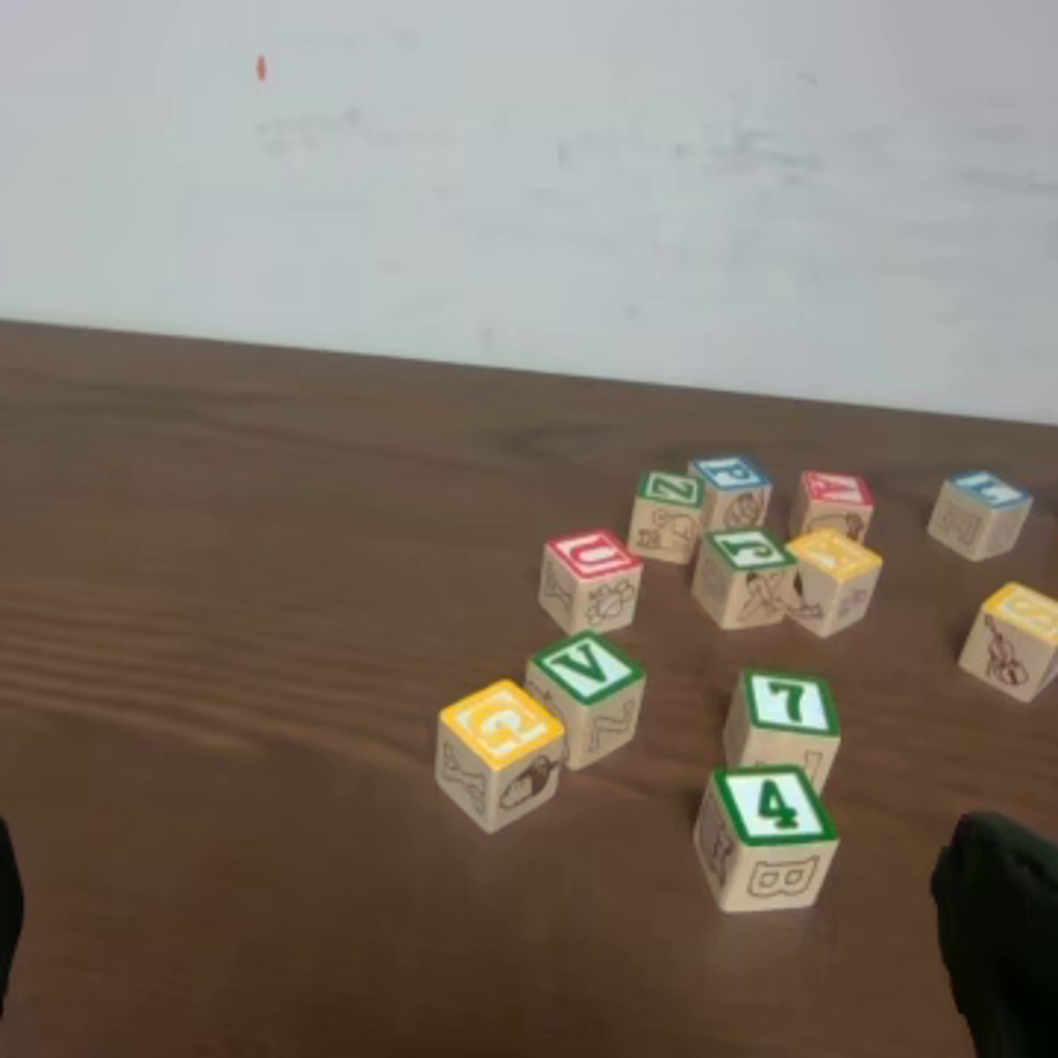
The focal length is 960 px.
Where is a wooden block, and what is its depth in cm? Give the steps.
Pixel: (762, 833)
Opposite edges: (759, 767), (772, 910)
Span in the image = √((772 − 759)² + (910 − 767)²) = 144 px
Real span ≈ 4.1 cm
Depth = focal length × real span / span in the image = 960 × 4.1 / 144 = 27.3 cm
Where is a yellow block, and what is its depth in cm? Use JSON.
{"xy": [1024, 606], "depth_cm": 37.6}
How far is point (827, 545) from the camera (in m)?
0.403
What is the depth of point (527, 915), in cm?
27.8
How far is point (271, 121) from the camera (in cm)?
55.8
